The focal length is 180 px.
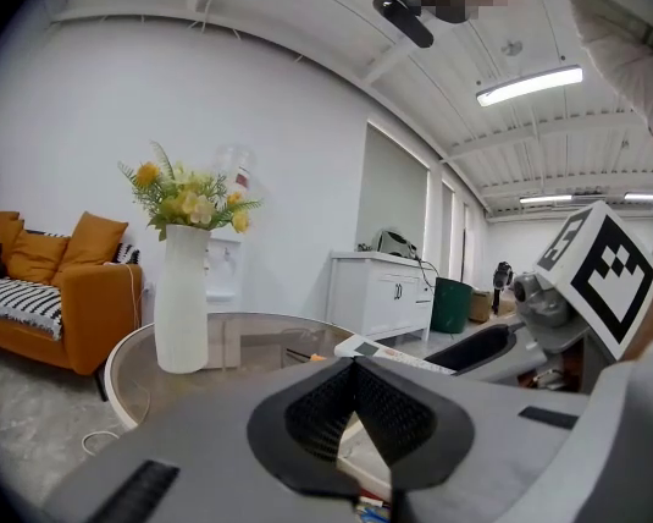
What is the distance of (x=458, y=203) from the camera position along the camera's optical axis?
323.6 centimetres

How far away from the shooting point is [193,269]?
0.907ft

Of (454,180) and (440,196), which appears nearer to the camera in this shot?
(440,196)

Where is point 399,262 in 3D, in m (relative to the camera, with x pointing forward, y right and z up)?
(1.358, 0.568, -0.004)

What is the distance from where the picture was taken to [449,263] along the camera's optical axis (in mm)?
3118

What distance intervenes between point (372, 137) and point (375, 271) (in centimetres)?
181.1

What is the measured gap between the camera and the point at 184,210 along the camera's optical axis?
9.51 inches

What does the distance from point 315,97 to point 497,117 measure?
8.135 feet

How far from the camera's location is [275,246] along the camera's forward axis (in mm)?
1414

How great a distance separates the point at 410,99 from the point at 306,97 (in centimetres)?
142.9

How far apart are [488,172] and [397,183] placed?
2.51m

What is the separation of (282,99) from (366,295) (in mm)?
1847

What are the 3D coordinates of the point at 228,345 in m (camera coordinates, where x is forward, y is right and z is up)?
(0.401, -0.237, -0.197)

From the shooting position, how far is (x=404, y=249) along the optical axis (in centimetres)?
149.1

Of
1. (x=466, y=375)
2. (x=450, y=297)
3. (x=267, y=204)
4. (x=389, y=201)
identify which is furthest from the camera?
(x=389, y=201)

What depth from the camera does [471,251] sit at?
3483 millimetres

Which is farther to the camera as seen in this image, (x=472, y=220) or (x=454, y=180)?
(x=472, y=220)

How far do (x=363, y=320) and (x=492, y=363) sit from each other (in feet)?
4.01

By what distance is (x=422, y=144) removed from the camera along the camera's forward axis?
245.7 centimetres

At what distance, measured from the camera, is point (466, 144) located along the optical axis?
219.3 cm

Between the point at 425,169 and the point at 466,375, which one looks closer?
the point at 466,375

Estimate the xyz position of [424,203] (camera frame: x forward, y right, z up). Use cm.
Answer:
(259.4, 152.9, 93.7)

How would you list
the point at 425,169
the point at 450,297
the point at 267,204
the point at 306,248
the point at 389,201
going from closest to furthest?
the point at 267,204
the point at 306,248
the point at 450,297
the point at 389,201
the point at 425,169
